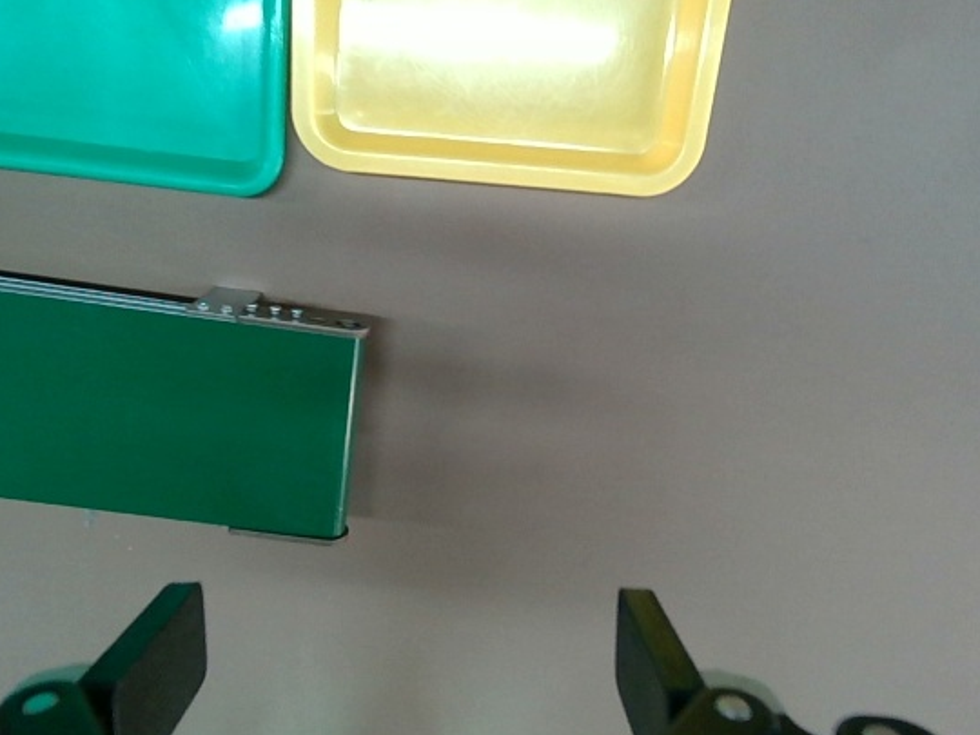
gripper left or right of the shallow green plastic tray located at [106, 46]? right
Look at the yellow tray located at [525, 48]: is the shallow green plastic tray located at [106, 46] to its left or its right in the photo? left
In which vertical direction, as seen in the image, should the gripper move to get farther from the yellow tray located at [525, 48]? down
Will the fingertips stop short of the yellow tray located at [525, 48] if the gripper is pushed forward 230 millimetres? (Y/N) Y
